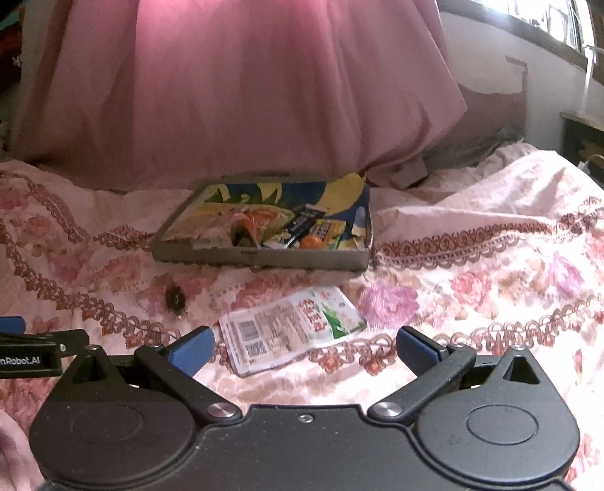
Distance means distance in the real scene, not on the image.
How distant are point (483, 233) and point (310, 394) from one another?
1.197 feet

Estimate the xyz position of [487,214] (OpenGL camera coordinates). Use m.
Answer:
(0.299, 0.075, -0.390)

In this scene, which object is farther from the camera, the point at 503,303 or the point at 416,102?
the point at 416,102

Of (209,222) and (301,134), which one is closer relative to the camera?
(209,222)

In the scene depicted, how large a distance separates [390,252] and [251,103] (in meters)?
0.521

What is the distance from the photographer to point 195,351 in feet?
0.351

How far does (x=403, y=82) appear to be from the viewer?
494 millimetres

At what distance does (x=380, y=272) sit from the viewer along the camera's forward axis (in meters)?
0.385

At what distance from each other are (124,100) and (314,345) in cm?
85.2

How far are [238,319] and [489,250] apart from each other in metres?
0.382

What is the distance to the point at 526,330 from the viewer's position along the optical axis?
27.2 cm

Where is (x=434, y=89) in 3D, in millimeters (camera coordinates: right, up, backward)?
(285, 375, -490)

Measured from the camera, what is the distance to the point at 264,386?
24.5cm

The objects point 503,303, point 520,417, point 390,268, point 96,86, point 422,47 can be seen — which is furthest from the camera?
point 96,86

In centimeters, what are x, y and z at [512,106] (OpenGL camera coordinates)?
(66.1, 49.1, -61.6)

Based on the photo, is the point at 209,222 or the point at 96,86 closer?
the point at 209,222

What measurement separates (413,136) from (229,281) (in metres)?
0.496

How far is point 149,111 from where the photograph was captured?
0.625 m

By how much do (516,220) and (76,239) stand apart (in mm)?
861

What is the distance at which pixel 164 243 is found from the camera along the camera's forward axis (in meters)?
0.420

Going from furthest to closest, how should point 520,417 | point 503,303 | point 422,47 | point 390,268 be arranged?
point 422,47
point 390,268
point 503,303
point 520,417

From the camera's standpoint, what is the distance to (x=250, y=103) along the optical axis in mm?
638

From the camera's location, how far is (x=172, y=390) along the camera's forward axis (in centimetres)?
6.3
